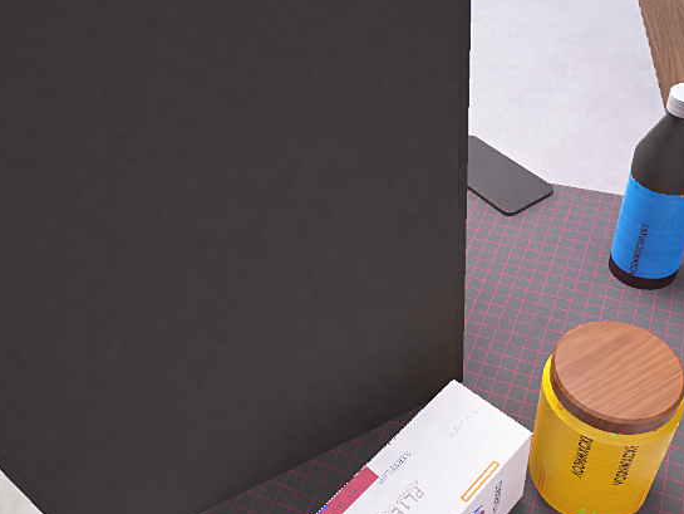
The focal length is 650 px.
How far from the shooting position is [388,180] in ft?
1.197

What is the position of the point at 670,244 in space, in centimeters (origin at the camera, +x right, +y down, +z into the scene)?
(27.9, -1.1, 54.9)

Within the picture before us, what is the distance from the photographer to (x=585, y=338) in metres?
0.399

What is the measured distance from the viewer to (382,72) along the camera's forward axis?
321 millimetres

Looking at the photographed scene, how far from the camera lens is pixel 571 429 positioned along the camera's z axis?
14.93 inches

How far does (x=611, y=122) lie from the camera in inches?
30.85

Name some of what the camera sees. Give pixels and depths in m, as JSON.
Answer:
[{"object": "phone", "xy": [502, 180], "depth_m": 0.714}, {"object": "bottle", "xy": [664, 191], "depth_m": 0.514}, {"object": "jar", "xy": [605, 420], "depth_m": 0.360}]

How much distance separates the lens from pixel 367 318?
1.410 feet

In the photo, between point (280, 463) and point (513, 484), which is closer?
point (513, 484)

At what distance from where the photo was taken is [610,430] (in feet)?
1.195

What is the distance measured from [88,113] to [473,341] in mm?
394

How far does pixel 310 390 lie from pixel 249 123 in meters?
0.213

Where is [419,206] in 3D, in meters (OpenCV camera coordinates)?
(0.047, -0.030, 0.388)

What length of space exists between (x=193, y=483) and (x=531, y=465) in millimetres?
241

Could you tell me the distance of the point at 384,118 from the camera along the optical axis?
33.8cm

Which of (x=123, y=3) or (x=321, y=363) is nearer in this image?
(x=123, y=3)

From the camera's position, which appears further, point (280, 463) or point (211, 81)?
point (280, 463)

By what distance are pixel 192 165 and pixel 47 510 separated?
25.9cm
